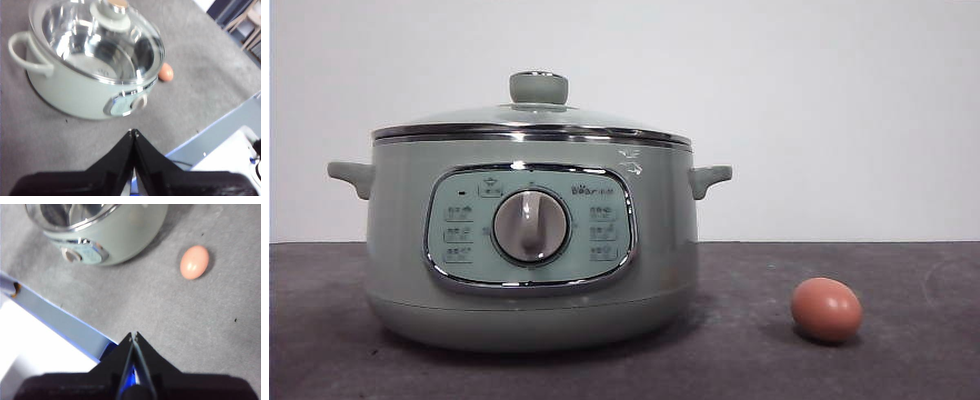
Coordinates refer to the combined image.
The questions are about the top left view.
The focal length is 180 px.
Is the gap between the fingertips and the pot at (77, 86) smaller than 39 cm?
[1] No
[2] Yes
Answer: [2] Yes
